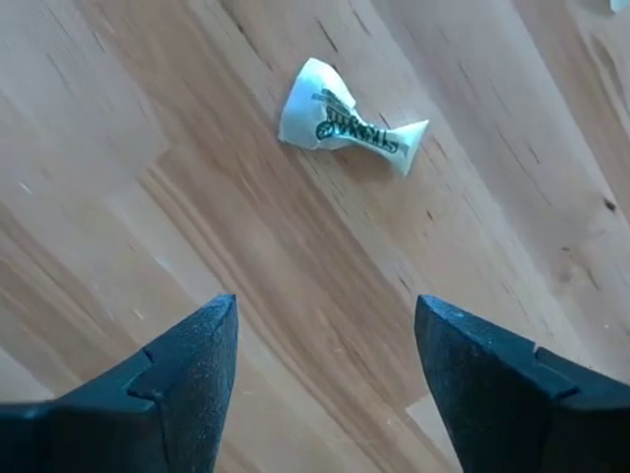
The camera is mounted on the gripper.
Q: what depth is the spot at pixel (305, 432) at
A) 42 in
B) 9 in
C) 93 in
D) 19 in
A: B
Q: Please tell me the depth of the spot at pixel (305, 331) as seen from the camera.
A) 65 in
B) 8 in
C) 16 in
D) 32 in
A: B
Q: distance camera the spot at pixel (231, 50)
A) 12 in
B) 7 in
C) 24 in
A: B
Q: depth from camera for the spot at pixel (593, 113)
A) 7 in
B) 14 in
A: A
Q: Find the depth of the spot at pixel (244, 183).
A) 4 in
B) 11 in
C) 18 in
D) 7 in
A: D
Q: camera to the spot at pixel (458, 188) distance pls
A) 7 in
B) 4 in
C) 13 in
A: A
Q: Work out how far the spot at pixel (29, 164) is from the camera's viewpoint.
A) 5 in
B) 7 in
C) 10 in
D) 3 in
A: B
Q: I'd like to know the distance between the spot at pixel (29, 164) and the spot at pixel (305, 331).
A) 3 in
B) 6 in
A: B
